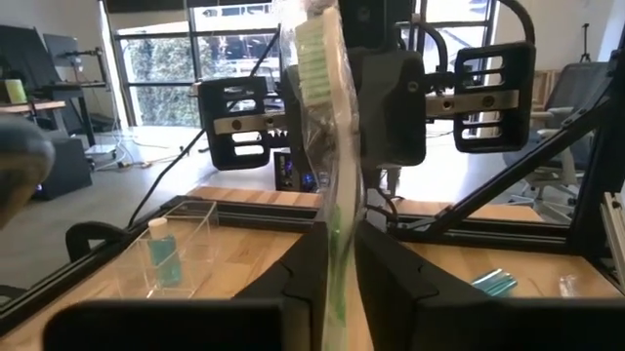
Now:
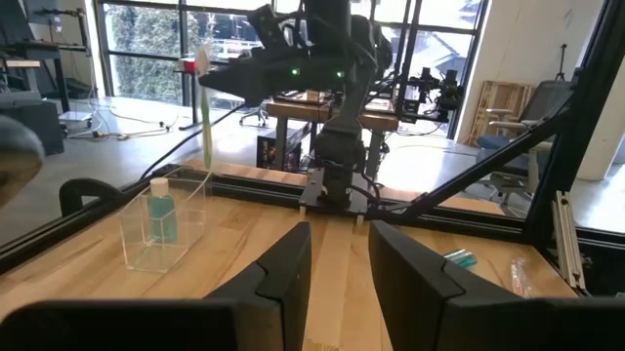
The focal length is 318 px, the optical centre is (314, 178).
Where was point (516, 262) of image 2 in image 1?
[565, 281]
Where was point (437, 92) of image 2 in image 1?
[454, 89]
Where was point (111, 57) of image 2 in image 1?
[132, 88]
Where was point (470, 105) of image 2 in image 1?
hidden
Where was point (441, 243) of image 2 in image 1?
[473, 261]
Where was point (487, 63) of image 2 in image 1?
hidden
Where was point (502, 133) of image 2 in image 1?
[529, 124]
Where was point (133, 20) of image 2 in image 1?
[150, 52]
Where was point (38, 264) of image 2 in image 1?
[38, 322]
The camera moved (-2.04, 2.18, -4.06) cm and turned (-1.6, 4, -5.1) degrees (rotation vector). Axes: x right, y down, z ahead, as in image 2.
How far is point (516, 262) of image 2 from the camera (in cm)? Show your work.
Match in image 1: (565, 281)
Lens distortion: small
Corrected for the turn = (565, 281) rotated by (1.6, -4, 5.1) degrees = (520, 286)
Shift in y = 286 - 262 = 24 px
Pixels from centre = 286 - 178 = 108 px
Depth = (focal length * move down - pixels from centre * move ahead) / shift = (318 * 2.18 - 108 * (-4.06)) / 24 = (693.24 - (-438.48)) / 24 = 1131.72 / 24 = 47.2 cm
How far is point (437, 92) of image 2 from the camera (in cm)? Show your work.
Match in image 1: (454, 89)
Lens distortion: small
Corrected for the turn = (454, 89) rotated by (1.6, -4, 5.1) degrees = (437, 94)
Shift in y = 94 - 92 = 2 px, too small to triangulate
Depth by eye: about 191.8 cm
